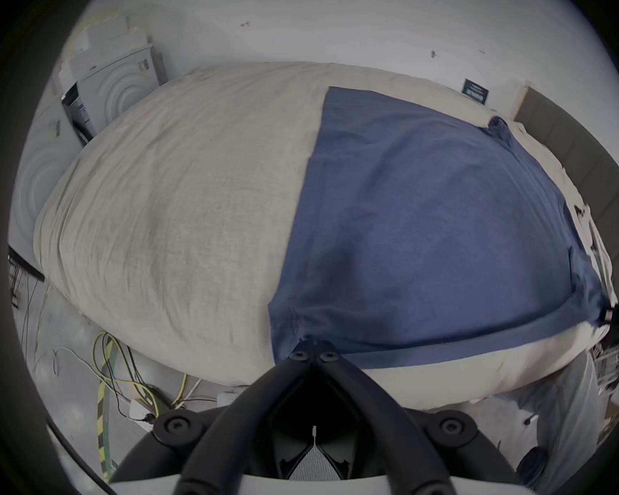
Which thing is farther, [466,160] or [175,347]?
[466,160]

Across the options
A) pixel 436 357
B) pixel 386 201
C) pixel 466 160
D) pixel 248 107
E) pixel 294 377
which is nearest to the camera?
pixel 294 377

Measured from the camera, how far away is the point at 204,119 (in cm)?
28.4

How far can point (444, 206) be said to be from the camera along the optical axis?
186 millimetres

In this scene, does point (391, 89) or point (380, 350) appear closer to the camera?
point (380, 350)

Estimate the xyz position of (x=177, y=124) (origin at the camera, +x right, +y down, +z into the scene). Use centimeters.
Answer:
(-25.5, -24.0, 28.8)

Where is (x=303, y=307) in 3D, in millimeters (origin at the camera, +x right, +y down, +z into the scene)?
(-4, 41, 133)

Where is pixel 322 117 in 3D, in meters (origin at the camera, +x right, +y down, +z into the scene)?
(0.019, -0.200, 0.268)

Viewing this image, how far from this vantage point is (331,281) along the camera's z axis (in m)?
0.143

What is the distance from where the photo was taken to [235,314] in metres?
0.131

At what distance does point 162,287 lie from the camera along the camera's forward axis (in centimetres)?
13.5

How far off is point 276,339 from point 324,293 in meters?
0.047

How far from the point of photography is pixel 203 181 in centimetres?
19.4

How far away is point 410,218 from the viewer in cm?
17.3

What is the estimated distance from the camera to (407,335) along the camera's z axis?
0.128m

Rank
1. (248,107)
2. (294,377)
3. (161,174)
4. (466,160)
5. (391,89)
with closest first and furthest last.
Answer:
1. (294,377)
2. (161,174)
3. (466,160)
4. (248,107)
5. (391,89)

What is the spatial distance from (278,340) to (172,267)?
0.349ft

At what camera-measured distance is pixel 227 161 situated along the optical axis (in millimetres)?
210

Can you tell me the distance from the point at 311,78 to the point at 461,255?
0.551m

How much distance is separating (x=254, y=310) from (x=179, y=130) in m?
0.347

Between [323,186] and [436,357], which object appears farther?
[323,186]

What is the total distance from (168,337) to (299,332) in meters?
0.104

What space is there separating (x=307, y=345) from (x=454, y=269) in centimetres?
14.7
